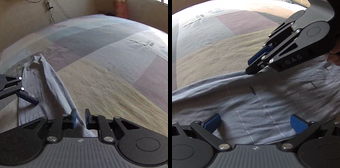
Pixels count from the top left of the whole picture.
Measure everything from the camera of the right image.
The bedcover at pixel [214, 50] has a depth from the camera of 234 mm.
Of the spot at [327, 21] and the garment at pixel [271, 102], the shallower in depth is the spot at [327, 21].
Seen from the camera, the spot at [206, 24] lies at a depth of 327 mm.
